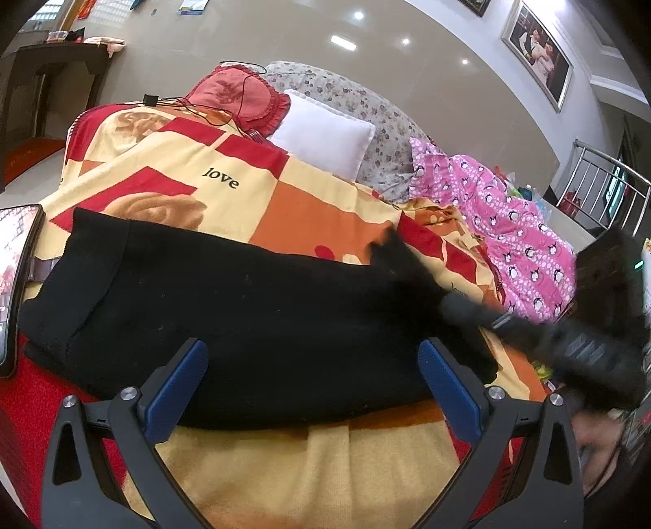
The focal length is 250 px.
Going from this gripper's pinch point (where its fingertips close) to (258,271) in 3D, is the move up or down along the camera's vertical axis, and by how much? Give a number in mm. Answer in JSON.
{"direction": "up", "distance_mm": 31}

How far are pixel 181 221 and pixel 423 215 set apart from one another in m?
0.801

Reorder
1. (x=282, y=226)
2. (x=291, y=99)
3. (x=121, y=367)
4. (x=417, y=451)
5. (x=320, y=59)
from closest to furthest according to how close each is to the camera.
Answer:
(x=121, y=367) < (x=417, y=451) < (x=282, y=226) < (x=291, y=99) < (x=320, y=59)

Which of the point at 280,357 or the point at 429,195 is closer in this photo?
the point at 280,357

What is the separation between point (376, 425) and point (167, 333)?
143 mm

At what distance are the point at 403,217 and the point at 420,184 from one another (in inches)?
27.12

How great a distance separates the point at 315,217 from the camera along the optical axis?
34.2 cm

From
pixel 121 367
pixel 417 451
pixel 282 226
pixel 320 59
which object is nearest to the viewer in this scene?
pixel 121 367

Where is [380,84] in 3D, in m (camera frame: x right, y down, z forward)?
(0.369, -0.981, 1.054)

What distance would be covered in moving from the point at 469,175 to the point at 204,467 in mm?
1521

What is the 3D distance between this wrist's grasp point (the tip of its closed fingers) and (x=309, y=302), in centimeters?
5.3

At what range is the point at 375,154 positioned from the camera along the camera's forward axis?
99.5cm

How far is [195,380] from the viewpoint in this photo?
9.0 cm

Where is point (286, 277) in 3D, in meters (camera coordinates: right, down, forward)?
(-0.020, 0.009, 0.191)

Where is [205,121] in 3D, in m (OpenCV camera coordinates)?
(-0.330, -0.444, 0.629)

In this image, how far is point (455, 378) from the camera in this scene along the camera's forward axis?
74 mm

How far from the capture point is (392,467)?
4.55 inches

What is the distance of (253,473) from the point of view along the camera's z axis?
0.088 m

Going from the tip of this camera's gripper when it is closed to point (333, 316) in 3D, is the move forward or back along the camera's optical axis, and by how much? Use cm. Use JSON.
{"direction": "forward", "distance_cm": 5.0}

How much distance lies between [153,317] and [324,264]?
149 millimetres

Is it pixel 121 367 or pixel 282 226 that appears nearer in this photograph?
pixel 121 367

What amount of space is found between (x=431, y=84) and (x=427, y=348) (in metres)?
1.560

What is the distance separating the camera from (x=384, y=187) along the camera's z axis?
3.294ft

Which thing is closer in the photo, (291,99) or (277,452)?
(277,452)

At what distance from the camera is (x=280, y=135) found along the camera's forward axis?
79.3 cm

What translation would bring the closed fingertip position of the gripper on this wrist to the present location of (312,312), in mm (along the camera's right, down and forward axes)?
(0, -1, 46)

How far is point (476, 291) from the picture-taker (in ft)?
1.452
